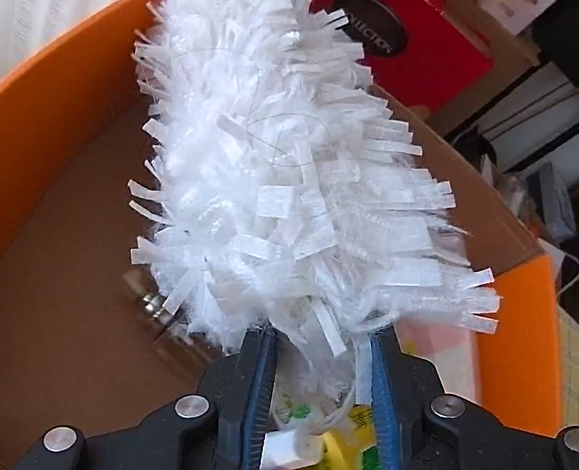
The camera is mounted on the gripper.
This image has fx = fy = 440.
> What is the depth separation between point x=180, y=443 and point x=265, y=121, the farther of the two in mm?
42 millimeters
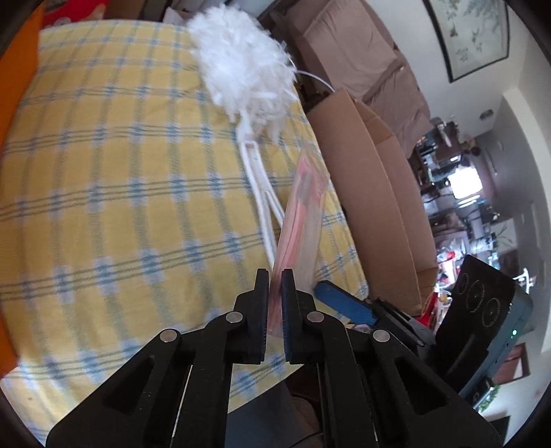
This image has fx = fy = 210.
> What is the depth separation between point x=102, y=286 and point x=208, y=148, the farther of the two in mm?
73 millimeters
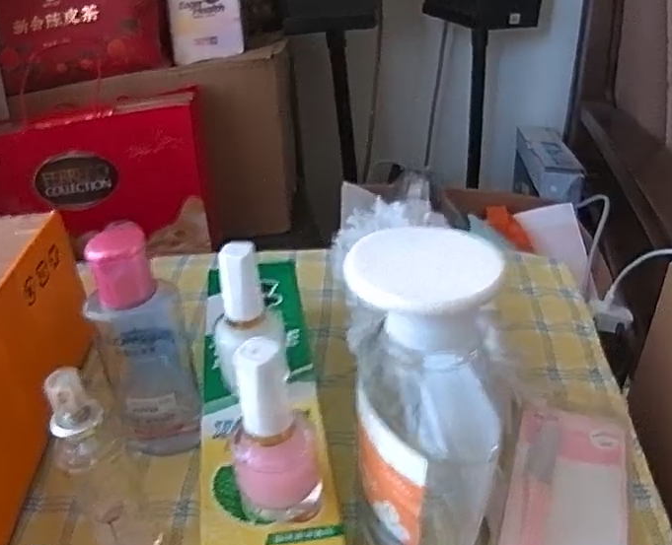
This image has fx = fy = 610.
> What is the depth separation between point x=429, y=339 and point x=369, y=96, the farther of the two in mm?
879 millimeters
